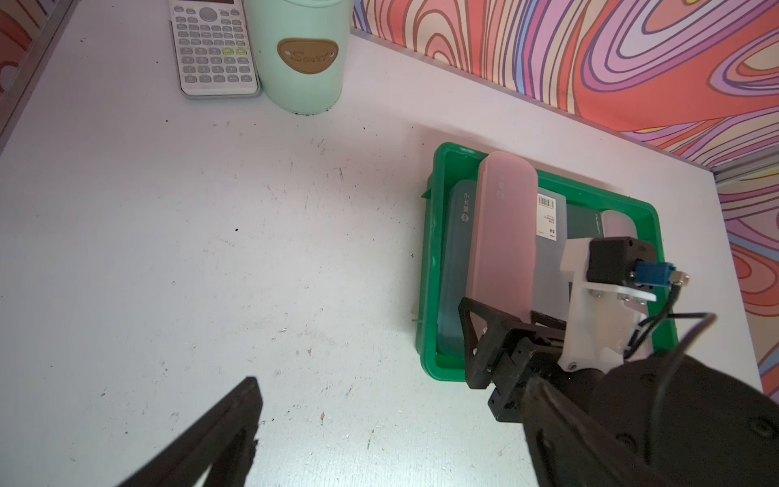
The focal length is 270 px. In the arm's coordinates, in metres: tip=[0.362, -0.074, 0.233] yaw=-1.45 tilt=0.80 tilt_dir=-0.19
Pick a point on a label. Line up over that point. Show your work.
Label: pixel (547, 203)
Going straight down, the gripper lands at: (330, 347)
Gap right in the picture ≈ 0.267 m
Gap up in the picture ≈ 0.165 m
Picture right, in the arm's axes = (cos(yaw), sin(yaw)) = (cos(-1.45), sin(-1.45)) = (0.121, -0.993)
Picture up, in the arm's axes = (-sin(yaw), cos(yaw)) = (0.993, 0.121)
Move = gap right × picture right + gap up × picture up = 0.267 × (0.121, -0.993) + 0.165 × (0.993, 0.121) = (0.196, -0.245) m
New position = tip + move = (0.362, -0.074) + (0.196, -0.245) = (0.558, -0.319) m
Distance to move = √(0.196² + (-0.245)²) = 0.314 m
Lined up to begin with (within 0.02 m)? 0.314 ≥ 0.02, so no
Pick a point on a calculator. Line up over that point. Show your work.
Calculator: pixel (217, 72)
Going straight down, the gripper lands at: (330, 347)
Gap right in the picture ≈ -0.146 m
Gap up in the picture ≈ 0.281 m
Picture right, in the arm's axes = (cos(yaw), sin(yaw)) = (cos(-1.45), sin(-1.45)) = (0.121, -0.993)
Picture up, in the arm's axes = (-sin(yaw), cos(yaw)) = (0.993, 0.121)
Move = gap right × picture right + gap up × picture up = -0.146 × (0.121, -0.993) + 0.281 × (0.993, 0.121) = (0.261, 0.179) m
New position = tip + move = (0.362, -0.074) + (0.261, 0.179) = (0.623, 0.105) m
Distance to move = √(0.261² + 0.179²) = 0.316 m
Lined up to begin with (within 0.02 m)? 0.316 ≥ 0.02, so no
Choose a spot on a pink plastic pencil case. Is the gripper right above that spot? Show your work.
Pink plastic pencil case: pixel (501, 266)
Going straight down, the gripper lands at: (330, 347)
Gap right in the picture ≈ 0.165 m
Gap up in the picture ≈ 0.077 m
Picture right, in the arm's axes = (cos(yaw), sin(yaw)) = (cos(-1.45), sin(-1.45)) = (0.121, -0.993)
Picture up, in the arm's axes = (-sin(yaw), cos(yaw)) = (0.993, 0.121)
Move = gap right × picture right + gap up × picture up = 0.165 × (0.121, -0.993) + 0.077 × (0.993, 0.121) = (0.096, -0.155) m
New position = tip + move = (0.362, -0.074) + (0.096, -0.155) = (0.458, -0.229) m
Distance to move = √(0.096² + (-0.155)²) = 0.182 m
Lined up (within 0.02 m)? 0.182 ≥ 0.02, so no
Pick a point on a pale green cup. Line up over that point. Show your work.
Pale green cup: pixel (298, 31)
Going straight down, the gripper lands at: (330, 347)
Gap right in the picture ≈ -0.054 m
Gap up in the picture ≈ 0.257 m
Picture right, in the arm's axes = (cos(yaw), sin(yaw)) = (cos(-1.45), sin(-1.45)) = (0.121, -0.993)
Picture up, in the arm's axes = (-sin(yaw), cos(yaw)) = (0.993, 0.121)
Move = gap right × picture right + gap up × picture up = -0.054 × (0.121, -0.993) + 0.257 × (0.993, 0.121) = (0.249, 0.085) m
New position = tip + move = (0.362, -0.074) + (0.249, 0.085) = (0.611, 0.011) m
Distance to move = √(0.249² + 0.085²) = 0.263 m
Lined up to begin with (within 0.02 m)? 0.263 ≥ 0.02, so no
